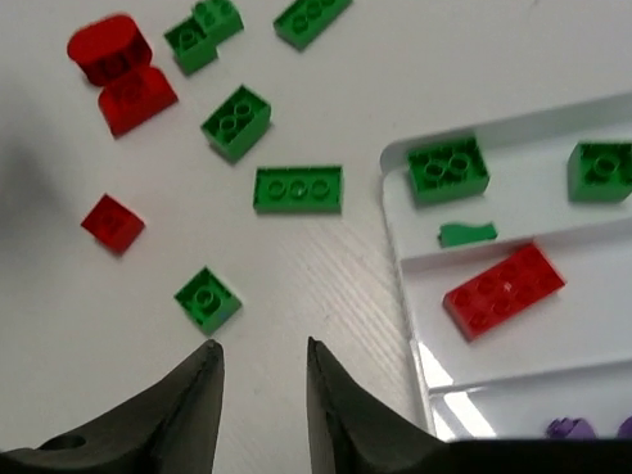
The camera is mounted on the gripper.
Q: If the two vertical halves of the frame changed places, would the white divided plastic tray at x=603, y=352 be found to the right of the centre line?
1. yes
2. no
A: 2
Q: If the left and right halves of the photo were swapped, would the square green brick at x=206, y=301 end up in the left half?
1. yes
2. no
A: 2
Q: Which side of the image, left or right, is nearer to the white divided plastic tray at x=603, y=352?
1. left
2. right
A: 2
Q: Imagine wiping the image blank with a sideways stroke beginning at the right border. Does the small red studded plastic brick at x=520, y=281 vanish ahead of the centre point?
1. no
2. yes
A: 2
